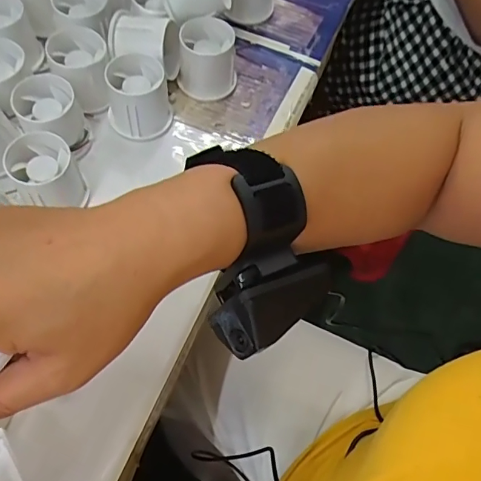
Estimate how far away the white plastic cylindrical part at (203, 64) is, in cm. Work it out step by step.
Endpoints: (207, 16), (207, 102)
Physical size ≈ 8.1 cm
Size in the image = 102 − 16 = 86 px
Focal length ≈ 460 px
Distance = focal length × physical size ÷ size in the image = 460 × 8.1 ÷ 86 = 43.3 cm
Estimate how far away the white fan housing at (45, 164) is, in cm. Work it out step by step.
Endpoints: (4, 168), (79, 169)
Physical size ≈ 6.1 cm
Size in the image = √((79 − 4)² + (169 − 168)²) = 75 px
Distance = focal length × physical size ÷ size in the image = 460 × 6.1 ÷ 75 = 37.4 cm
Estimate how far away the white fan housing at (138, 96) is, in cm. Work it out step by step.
Endpoints: (137, 53), (137, 140)
Physical size ≈ 7.8 cm
Size in the image = 140 − 53 = 87 px
Distance = focal length × physical size ÷ size in the image = 460 × 7.8 ÷ 87 = 41.2 cm
